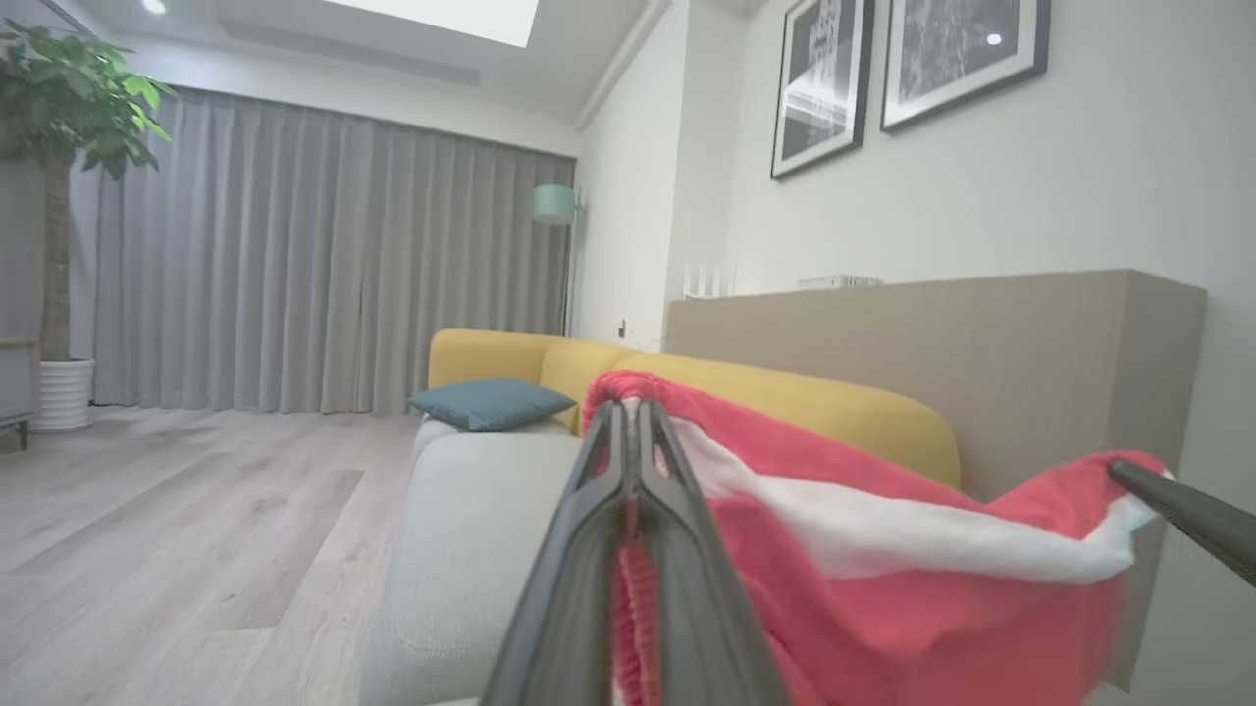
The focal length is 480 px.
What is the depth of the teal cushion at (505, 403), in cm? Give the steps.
Physical size ≈ 51.1 cm
Edge pixels: (427, 414), (564, 396)
Size in pixels = √((564 - 427)² + (414 - 396)²) = 138 px
Depth = focal length · physical size / size in pixels = 480 · 51.1 / 138 = 177.7 cm
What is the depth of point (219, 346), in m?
3.099
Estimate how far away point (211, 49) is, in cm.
287.3
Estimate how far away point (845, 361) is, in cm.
109.5
